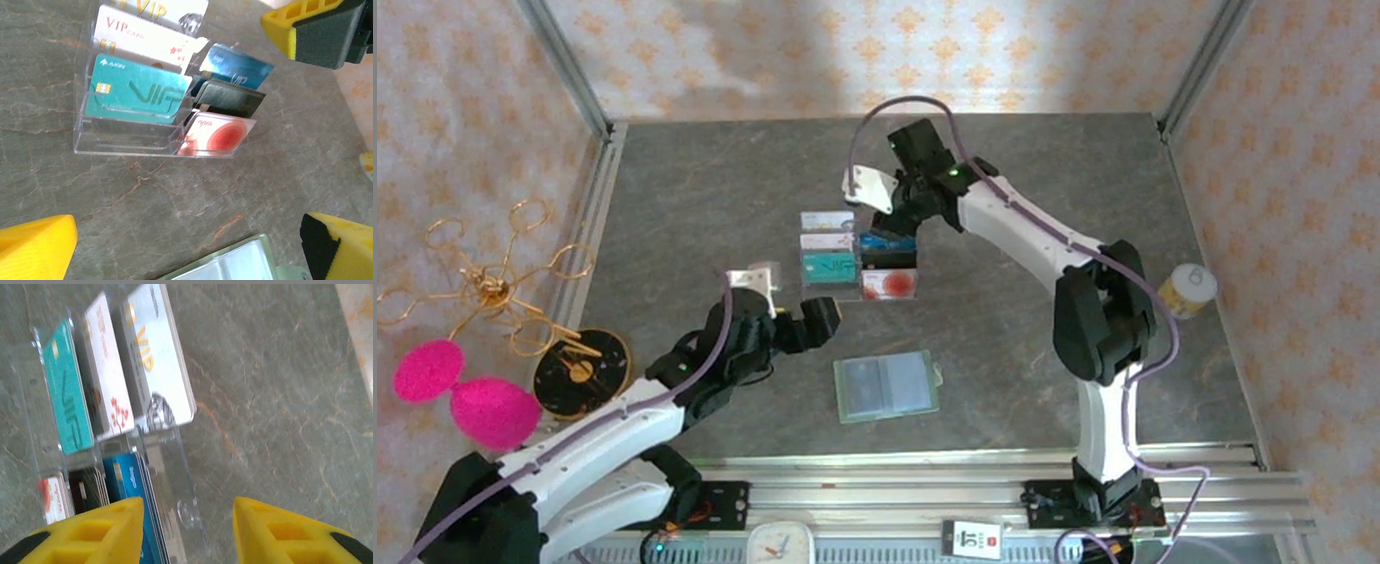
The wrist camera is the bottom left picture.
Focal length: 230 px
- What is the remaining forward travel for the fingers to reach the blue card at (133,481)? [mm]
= 37
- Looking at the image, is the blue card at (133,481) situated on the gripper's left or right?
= left
